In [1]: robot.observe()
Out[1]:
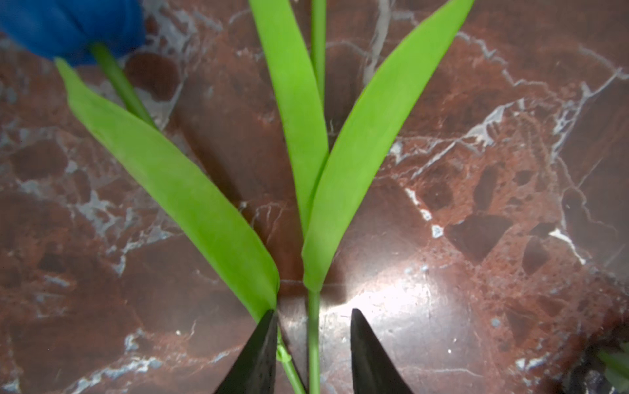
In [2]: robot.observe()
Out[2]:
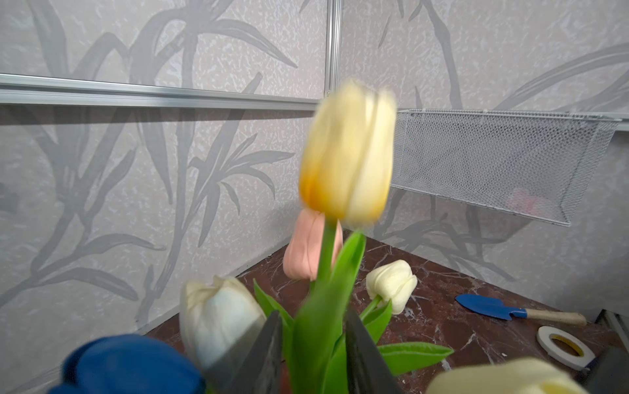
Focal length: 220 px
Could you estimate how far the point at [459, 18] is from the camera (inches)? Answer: 20.1
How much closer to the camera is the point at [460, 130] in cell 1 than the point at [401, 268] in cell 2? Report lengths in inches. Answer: 3.6
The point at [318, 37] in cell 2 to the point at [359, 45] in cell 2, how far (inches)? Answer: 4.9
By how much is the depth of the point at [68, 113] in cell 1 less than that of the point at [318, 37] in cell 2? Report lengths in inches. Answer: 22.6
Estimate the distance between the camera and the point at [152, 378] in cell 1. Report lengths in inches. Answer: 4.1
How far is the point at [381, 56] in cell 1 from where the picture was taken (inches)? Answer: 3.5
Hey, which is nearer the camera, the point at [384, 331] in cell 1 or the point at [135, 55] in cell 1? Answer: point at [135, 55] in cell 1
